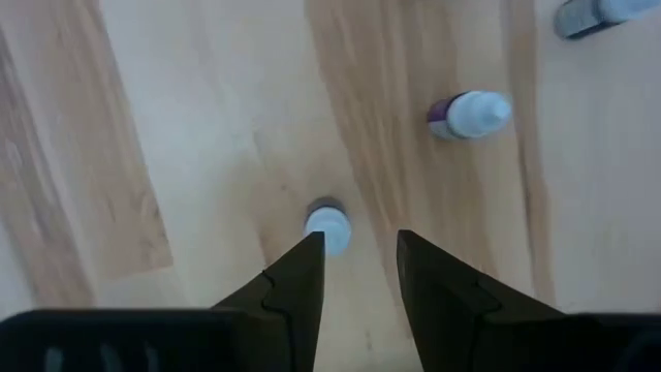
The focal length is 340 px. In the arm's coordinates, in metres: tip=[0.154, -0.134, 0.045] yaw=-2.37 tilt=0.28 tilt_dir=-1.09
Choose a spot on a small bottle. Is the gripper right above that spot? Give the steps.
Small bottle: at (467, 117)
Spot straight below the gripper: (350, 227)
Gap right in the image ≈ 0.043 m
Gap up in the image ≈ 0.044 m
Image right, in the arm's axes = (cos(yaw), sin(yaw)) = (cos(-2.37), sin(-2.37)) = (-0.717, -0.697)
Image up, in the arm's axes = (-sin(yaw), cos(yaw)) = (0.697, -0.717)
Move = gap right * image right + gap up * image up = 0.043 * (-0.717, -0.697) + 0.044 * (0.697, -0.717) = (0.000, -0.062) m
New position = tip + move = (0.154, -0.134) + (0.000, -0.062) = (0.154, -0.196) m
Distance to move = sqrt(0.000^2 + (-0.062)^2) = 0.062 m
Lined up (within 0.02 m)? 0.062 >= 0.02, so no
